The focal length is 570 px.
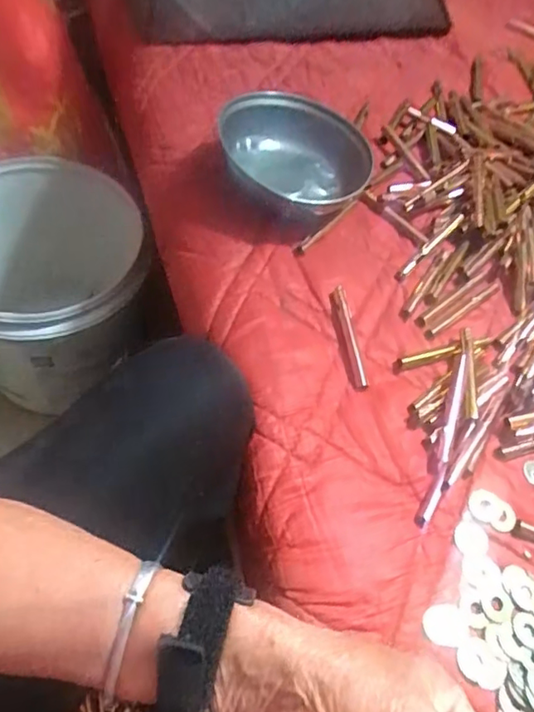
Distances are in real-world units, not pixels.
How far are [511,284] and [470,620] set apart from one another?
0.941ft

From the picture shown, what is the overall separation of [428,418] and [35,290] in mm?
764

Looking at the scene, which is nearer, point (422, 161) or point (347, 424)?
point (347, 424)

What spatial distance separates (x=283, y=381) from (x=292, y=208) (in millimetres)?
156

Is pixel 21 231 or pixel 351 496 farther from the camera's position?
pixel 21 231

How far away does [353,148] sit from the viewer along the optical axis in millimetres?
538

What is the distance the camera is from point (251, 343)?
0.43 metres

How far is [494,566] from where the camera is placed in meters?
0.38

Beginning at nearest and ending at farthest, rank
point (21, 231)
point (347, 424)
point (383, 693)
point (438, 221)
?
1. point (383, 693)
2. point (347, 424)
3. point (438, 221)
4. point (21, 231)

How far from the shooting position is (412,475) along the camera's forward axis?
15.86 inches

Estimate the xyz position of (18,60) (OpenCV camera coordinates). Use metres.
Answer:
(-0.331, -0.393, 0.760)

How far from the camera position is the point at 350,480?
1.287 feet

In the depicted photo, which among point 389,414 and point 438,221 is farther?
point 438,221

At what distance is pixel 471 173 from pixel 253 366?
30.6cm

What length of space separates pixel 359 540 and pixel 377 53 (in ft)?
1.86

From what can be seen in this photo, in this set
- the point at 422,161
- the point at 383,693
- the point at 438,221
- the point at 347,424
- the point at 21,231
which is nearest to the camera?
the point at 383,693

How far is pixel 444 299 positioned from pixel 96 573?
13.91 inches

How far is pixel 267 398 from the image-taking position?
0.41 m

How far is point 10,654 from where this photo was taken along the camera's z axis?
0.863 feet

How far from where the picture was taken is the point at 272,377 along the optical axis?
0.42m

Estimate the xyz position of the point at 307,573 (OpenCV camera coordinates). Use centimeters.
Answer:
(2.5, 13.5, 35.6)

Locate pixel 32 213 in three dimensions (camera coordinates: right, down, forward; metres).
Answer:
(-0.349, -0.212, 0.851)

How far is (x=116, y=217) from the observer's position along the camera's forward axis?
895 mm
